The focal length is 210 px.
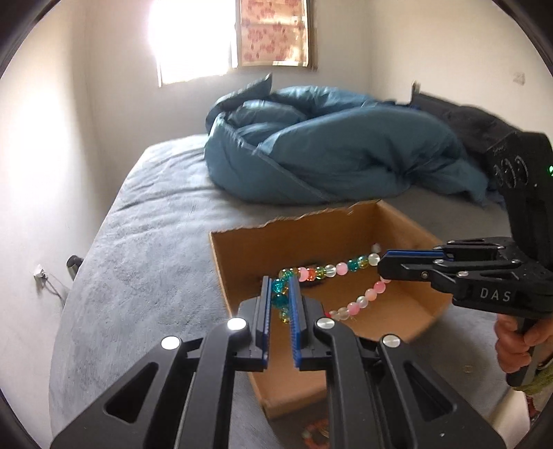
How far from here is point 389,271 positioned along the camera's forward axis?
0.496 feet

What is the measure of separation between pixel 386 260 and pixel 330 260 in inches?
8.77

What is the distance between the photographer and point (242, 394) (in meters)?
0.19

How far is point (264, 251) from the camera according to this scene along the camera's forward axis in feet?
1.01

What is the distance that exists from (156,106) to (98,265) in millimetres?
1560

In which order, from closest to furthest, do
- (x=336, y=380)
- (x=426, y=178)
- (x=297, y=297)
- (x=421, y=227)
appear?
(x=336, y=380) < (x=297, y=297) < (x=421, y=227) < (x=426, y=178)

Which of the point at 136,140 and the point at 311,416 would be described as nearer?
the point at 311,416

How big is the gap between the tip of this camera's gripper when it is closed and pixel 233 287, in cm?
20.2

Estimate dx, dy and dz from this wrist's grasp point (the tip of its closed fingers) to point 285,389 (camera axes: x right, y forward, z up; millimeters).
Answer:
(10, 67, -143)

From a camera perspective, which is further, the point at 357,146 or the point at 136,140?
the point at 136,140

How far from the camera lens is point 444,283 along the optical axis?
106 millimetres

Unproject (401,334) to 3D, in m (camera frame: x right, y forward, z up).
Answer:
(0.181, 0.247, -0.146)

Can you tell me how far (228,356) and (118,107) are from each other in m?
1.98

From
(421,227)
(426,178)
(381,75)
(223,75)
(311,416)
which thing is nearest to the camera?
(311,416)

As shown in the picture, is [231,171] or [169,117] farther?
[169,117]

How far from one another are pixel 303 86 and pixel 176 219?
1790 millimetres

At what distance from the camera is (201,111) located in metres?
1.46

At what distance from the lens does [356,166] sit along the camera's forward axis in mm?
528

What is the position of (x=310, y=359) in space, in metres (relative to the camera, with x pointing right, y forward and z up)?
(0.012, 0.065, -0.044)

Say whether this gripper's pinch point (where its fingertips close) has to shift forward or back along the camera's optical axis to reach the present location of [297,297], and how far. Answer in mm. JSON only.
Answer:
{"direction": "back", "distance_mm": 32}

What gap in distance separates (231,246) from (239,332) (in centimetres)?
21.5

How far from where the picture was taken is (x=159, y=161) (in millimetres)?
781

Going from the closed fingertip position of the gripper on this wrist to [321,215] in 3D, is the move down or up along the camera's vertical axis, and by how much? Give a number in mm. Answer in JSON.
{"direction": "up", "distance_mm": 64}

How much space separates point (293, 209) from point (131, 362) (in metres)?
0.48

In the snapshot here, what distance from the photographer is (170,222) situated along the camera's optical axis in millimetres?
469

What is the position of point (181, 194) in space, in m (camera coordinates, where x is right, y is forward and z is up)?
(-0.282, 0.582, 0.118)

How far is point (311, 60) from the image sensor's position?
146.1 centimetres
